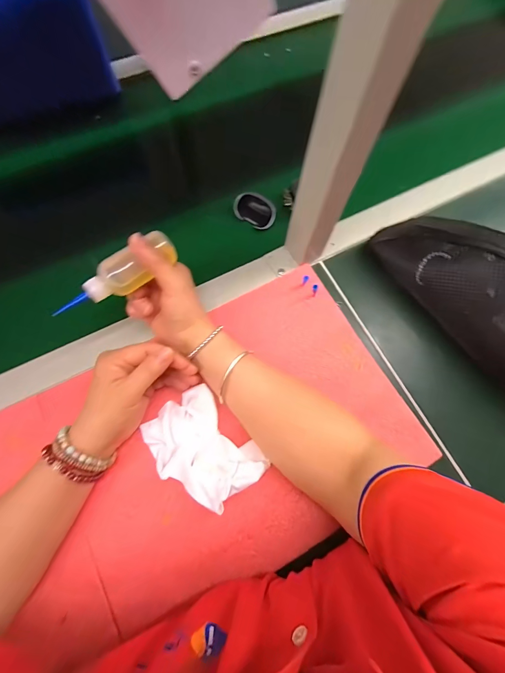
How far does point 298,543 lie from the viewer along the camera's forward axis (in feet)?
0.972

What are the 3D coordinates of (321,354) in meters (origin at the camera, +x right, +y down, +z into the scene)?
(0.083, 0.021, 0.358)

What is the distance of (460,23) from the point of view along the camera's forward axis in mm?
879

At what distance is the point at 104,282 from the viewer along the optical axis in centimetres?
26.9

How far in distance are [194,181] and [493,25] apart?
3.271 ft

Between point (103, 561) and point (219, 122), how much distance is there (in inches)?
28.85

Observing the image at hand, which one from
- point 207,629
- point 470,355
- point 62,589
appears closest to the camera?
point 207,629

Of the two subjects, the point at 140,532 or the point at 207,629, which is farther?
the point at 140,532

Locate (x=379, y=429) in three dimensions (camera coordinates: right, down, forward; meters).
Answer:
(0.141, 0.103, 0.330)

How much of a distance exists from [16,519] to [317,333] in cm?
33.4

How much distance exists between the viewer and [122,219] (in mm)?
604

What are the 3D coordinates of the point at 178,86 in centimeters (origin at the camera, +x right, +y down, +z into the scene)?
(-5.2, -17.3, 20.7)

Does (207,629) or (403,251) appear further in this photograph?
(403,251)

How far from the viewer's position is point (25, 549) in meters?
0.245

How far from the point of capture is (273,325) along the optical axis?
1.207ft

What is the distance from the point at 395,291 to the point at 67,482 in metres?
0.421

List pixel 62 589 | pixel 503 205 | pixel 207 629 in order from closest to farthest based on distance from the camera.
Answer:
pixel 207 629 < pixel 62 589 < pixel 503 205

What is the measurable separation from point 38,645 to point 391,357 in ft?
1.543

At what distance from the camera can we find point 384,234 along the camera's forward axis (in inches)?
15.11

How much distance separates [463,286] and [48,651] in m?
0.542

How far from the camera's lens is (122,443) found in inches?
11.99

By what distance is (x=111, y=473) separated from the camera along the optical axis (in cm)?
30.2

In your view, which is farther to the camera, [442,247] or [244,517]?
[442,247]
